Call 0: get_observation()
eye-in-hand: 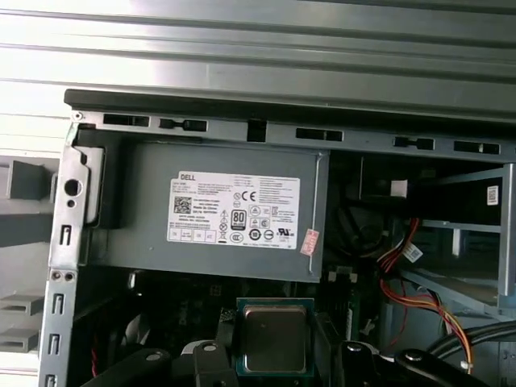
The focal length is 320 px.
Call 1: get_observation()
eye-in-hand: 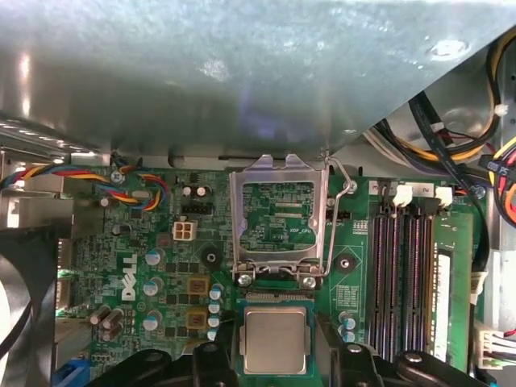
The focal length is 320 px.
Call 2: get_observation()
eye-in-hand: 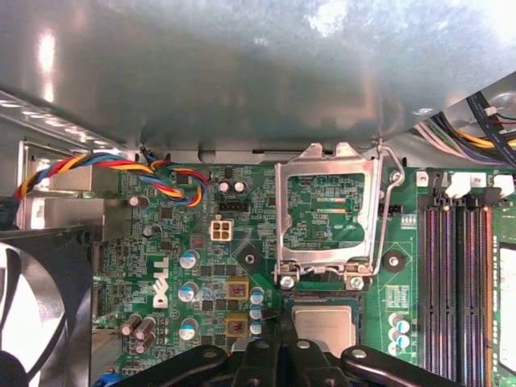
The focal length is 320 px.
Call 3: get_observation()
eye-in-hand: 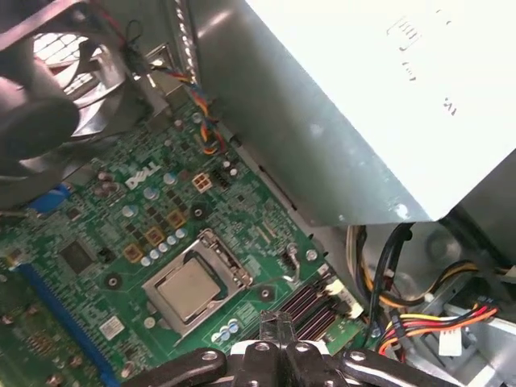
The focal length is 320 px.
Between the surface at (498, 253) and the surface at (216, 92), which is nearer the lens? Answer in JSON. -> {"value": "surface at (216, 92)"}
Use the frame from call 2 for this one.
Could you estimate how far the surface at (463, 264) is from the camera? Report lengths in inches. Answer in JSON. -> {"value_in": 6.4}
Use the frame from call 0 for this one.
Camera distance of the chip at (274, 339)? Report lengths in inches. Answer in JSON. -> {"value_in": 5.9}
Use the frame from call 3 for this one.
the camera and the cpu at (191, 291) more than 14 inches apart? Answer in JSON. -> {"value": false}
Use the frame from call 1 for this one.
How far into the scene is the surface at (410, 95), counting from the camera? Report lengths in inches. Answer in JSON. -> {"value_in": 3.0}
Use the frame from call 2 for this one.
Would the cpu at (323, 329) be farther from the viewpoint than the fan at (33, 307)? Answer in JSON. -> {"value": true}
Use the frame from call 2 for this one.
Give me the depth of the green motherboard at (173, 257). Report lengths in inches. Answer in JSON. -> {"value_in": 6.6}
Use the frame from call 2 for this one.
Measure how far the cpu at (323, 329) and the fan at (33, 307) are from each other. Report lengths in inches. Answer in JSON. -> {"value_in": 4.9}
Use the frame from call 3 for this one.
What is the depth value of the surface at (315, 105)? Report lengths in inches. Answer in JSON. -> {"value_in": 4.4}
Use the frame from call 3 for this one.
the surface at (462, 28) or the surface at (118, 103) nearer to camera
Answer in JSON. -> {"value": "surface at (462, 28)"}
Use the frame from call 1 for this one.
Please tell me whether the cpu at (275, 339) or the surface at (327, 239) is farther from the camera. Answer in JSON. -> {"value": "surface at (327, 239)"}
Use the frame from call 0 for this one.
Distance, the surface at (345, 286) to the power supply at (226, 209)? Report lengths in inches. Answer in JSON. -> {"value_in": 7.3}
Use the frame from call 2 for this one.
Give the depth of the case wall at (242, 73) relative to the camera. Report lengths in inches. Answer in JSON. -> {"value_in": 3.0}
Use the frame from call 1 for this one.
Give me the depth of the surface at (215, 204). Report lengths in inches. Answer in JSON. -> {"value_in": 7.2}
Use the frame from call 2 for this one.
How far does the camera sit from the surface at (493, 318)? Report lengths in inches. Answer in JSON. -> {"value_in": 6.1}
